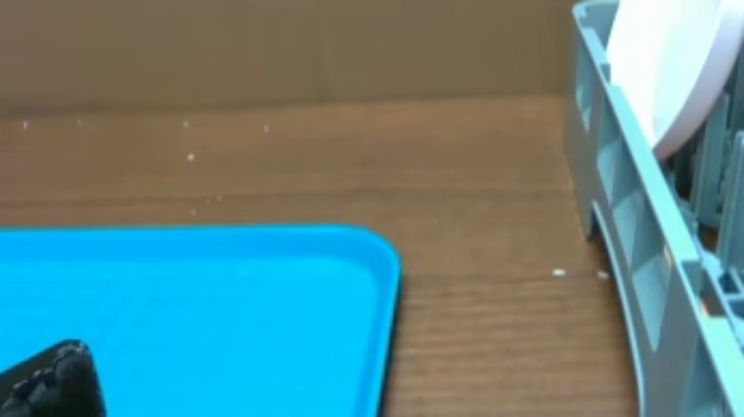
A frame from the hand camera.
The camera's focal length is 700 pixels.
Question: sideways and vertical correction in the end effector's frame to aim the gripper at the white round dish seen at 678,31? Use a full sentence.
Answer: The in-plane displacement from the gripper axis to the white round dish seen at 678,31 amounts to 16.1 centimetres right and 6.3 centimetres down.

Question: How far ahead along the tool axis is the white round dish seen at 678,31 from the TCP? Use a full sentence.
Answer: Ignoring sideways offset, the white round dish seen at 678,31 is ahead of the fingertips along the tool axis by 37.4 centimetres.

